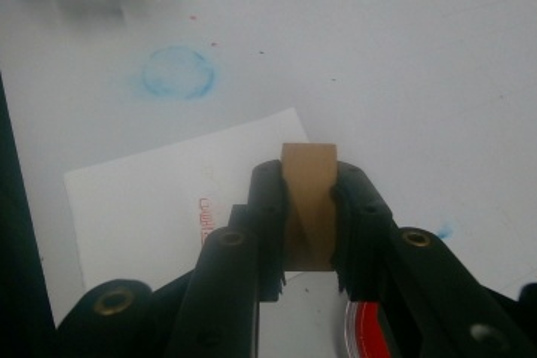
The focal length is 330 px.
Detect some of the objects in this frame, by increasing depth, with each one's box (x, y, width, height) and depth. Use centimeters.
- red round container: [345, 303, 46, 55], 16.8 cm
- white paper sheet: [64, 109, 243, 180], 18.7 cm

